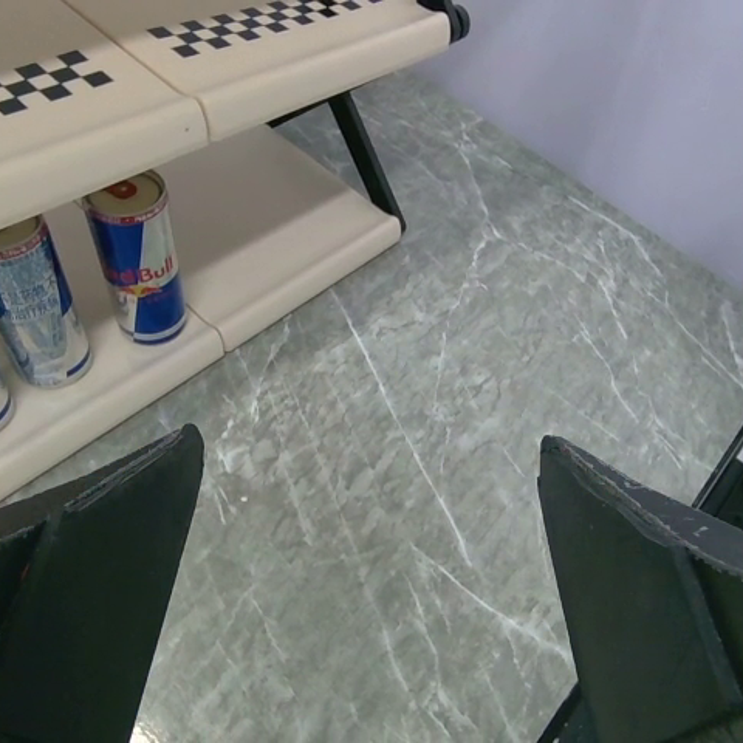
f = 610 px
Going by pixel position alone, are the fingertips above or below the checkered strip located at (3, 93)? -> In the camera image, the fingertips are below the checkered strip located at (3, 93).
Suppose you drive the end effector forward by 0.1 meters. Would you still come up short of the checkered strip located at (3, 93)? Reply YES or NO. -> YES
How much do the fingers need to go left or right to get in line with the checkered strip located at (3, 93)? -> It's 0.199 meters left.
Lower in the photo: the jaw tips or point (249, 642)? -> Point (249, 642) is lower in the photo.
